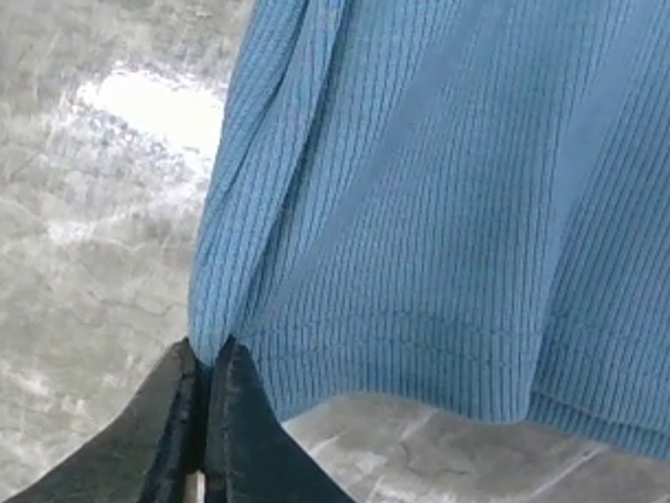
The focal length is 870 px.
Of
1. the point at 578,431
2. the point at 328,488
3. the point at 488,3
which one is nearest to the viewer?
the point at 328,488

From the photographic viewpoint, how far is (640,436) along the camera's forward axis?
0.18 meters

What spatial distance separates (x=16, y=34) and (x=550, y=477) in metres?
0.15

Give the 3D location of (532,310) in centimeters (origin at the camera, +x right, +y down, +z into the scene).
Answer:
(3.6, 1.1, 16.6)

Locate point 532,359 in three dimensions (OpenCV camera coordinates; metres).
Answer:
(0.037, 0.020, 0.168)

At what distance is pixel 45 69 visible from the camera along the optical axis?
17.5cm

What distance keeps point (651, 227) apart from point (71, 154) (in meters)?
0.12

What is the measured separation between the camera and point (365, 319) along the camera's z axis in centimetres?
17.5

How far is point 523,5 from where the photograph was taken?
0.516 ft

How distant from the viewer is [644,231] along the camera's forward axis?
0.17m

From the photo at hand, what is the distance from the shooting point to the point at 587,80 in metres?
0.16

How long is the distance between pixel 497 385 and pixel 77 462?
0.327 ft

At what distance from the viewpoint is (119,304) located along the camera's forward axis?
189mm

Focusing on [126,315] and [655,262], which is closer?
[655,262]

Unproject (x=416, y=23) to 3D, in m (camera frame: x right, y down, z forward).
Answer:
(0.014, -0.040, 0.156)

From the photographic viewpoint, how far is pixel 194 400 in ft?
0.37

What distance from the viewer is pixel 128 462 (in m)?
0.09

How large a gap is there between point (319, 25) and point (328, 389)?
73 mm

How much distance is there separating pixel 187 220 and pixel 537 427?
85mm

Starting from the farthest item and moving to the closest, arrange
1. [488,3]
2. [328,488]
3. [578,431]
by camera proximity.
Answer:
[578,431] > [488,3] > [328,488]

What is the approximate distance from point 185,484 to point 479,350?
3.58 inches

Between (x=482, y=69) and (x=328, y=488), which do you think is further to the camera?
(x=482, y=69)
